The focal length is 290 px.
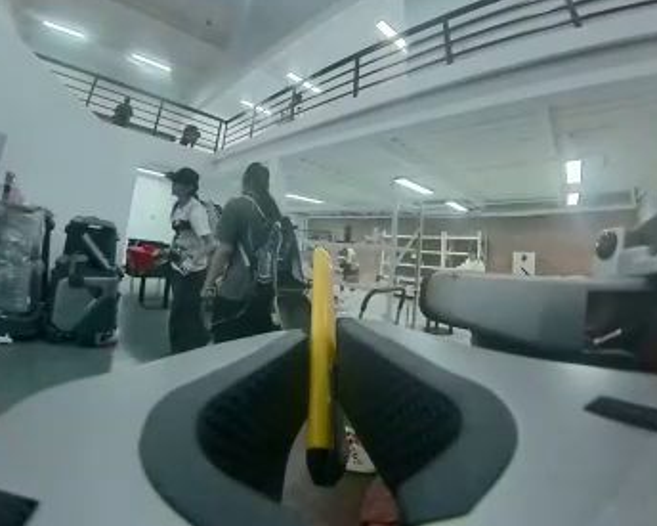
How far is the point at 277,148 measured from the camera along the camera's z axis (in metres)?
4.031

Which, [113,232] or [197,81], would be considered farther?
[197,81]

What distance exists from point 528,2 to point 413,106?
1.564 m

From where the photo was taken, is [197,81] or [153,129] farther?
[197,81]

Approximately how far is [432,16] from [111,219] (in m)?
4.725

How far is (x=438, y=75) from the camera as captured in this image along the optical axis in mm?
2255

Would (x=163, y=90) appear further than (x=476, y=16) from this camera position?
Yes

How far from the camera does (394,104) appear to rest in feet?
8.715

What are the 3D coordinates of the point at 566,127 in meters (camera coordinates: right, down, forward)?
(2.680, -1.325, 2.446)

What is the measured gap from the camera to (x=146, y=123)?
178.64 inches

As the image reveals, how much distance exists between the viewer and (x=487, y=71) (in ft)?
6.304

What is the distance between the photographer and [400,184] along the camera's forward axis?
178.89 inches

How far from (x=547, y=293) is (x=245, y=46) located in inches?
257.68

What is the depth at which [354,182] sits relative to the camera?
4.689 m

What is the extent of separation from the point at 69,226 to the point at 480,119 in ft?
13.798

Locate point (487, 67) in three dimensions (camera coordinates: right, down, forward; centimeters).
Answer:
(141.1, -158.0, 191.5)

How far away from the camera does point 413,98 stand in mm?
2500

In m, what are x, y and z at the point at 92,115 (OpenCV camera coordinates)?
(-3.040, -1.691, 2.693)

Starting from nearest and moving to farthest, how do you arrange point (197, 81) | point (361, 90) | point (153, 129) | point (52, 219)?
point (52, 219) < point (361, 90) < point (153, 129) < point (197, 81)

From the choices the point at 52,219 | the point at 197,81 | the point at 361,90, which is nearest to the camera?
the point at 52,219

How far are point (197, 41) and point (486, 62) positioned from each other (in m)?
5.970

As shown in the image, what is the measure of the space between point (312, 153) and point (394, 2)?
2.594 m

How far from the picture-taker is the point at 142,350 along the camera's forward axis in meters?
2.270
